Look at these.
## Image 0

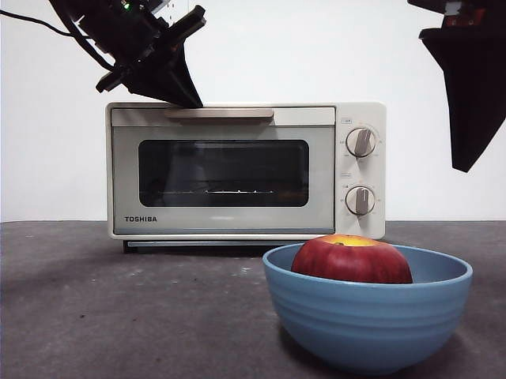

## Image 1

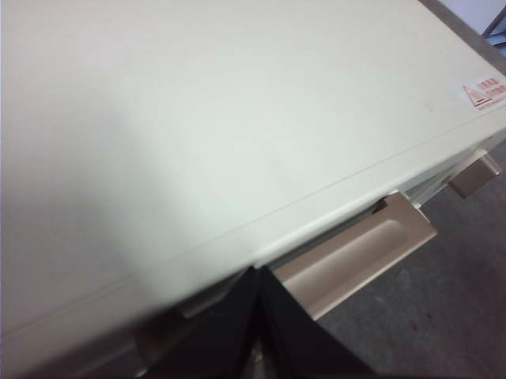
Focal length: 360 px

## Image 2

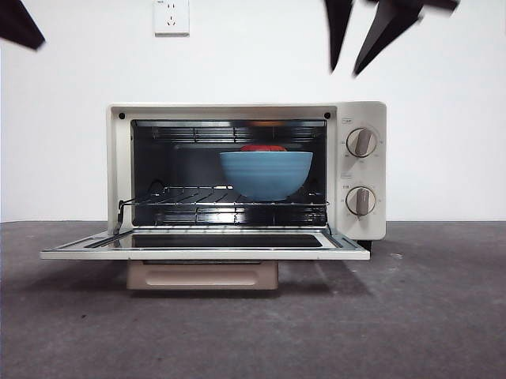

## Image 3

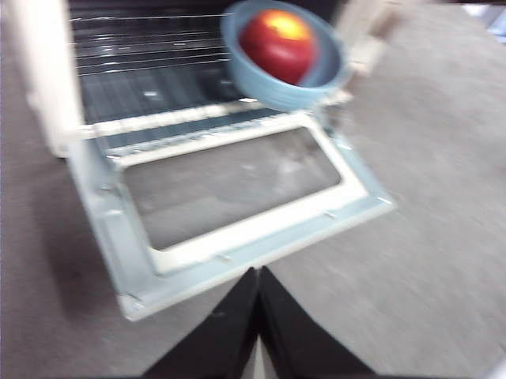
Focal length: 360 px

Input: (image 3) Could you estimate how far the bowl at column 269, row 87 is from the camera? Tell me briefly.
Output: Around 331 mm.
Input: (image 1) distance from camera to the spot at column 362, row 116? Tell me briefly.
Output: Maybe 178 mm.
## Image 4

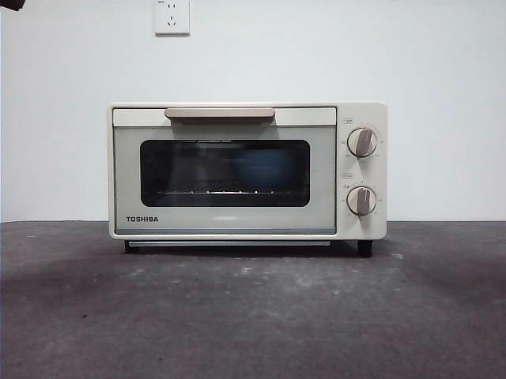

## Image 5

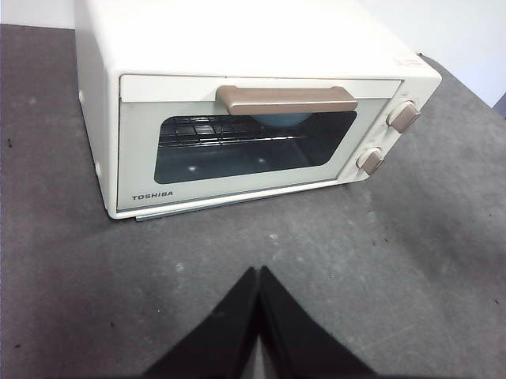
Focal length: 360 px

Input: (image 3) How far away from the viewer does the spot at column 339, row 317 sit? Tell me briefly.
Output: Maybe 353 mm.
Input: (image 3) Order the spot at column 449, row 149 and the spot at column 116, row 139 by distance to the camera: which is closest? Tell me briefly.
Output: That would be the spot at column 116, row 139.
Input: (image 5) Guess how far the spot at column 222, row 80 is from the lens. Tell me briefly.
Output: I'd estimate 288 mm.
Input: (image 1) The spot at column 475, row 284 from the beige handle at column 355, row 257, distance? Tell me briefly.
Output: About 340 mm apart.
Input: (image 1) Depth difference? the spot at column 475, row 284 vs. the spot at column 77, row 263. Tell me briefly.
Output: It's 298 mm deeper.
